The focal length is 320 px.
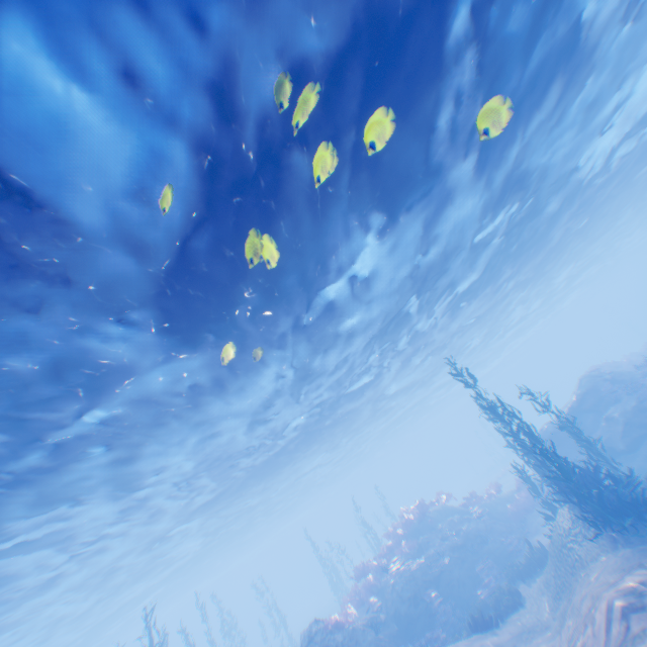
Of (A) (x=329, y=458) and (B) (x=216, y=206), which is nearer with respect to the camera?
(B) (x=216, y=206)

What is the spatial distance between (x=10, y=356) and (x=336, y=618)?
17.3 meters

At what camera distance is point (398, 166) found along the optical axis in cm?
967

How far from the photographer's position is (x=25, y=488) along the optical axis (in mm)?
11070

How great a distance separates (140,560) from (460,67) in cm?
3546

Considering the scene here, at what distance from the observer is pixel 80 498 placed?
13562 millimetres

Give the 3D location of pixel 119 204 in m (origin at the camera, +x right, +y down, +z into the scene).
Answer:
(-3.96, -2.31, 6.29)

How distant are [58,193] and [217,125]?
3.07 metres

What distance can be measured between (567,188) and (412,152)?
46.9 feet

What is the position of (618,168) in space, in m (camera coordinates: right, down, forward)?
(18.56, -9.77, 20.38)

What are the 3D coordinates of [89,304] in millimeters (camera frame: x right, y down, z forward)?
(-5389, -431, 7449)

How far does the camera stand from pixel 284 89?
564 cm

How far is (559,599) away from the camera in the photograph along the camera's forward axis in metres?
10.4

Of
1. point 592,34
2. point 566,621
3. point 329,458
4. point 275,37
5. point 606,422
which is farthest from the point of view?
point 329,458

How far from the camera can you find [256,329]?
38.3 ft

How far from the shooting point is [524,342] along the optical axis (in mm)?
63000

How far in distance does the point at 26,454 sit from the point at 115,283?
6975mm

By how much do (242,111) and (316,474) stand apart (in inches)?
1694

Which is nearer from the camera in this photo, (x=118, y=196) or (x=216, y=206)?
(x=118, y=196)

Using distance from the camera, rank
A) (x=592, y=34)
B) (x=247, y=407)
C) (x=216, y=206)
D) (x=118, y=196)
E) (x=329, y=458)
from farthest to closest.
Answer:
(x=329, y=458) → (x=247, y=407) → (x=592, y=34) → (x=216, y=206) → (x=118, y=196)

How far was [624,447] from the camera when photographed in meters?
16.8

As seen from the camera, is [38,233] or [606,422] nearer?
[38,233]

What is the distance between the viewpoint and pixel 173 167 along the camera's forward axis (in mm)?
6324
